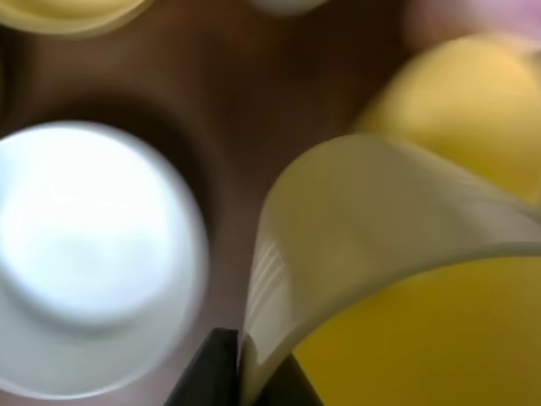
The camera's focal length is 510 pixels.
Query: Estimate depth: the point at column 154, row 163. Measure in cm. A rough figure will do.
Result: Roughly 22 centimeters.
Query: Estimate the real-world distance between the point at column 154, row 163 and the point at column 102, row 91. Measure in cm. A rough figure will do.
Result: Roughly 7 centimeters.
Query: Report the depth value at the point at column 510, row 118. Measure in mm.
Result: Roughly 218 millimeters.
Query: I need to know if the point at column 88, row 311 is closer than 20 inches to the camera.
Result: Yes.
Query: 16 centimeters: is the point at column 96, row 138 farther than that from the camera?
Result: Yes.
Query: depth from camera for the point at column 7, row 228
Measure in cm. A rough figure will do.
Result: Roughly 25 centimeters.
